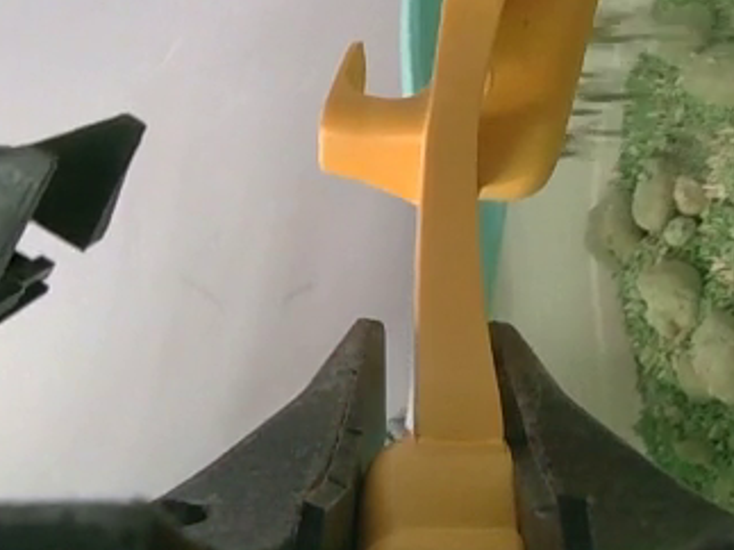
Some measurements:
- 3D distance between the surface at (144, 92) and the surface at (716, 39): 59.9 cm
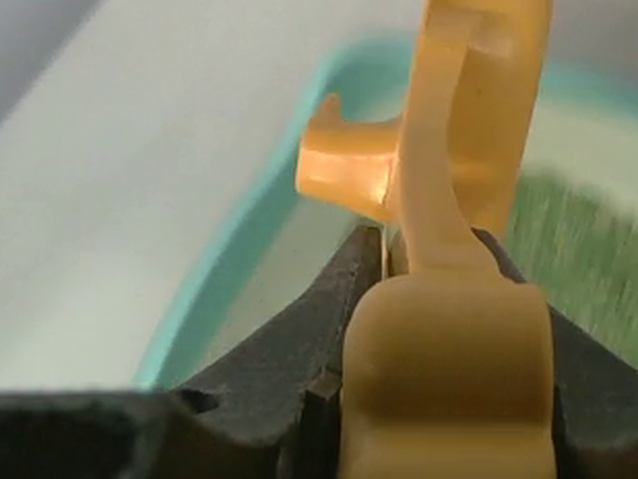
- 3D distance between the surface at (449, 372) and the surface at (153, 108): 71.4 cm
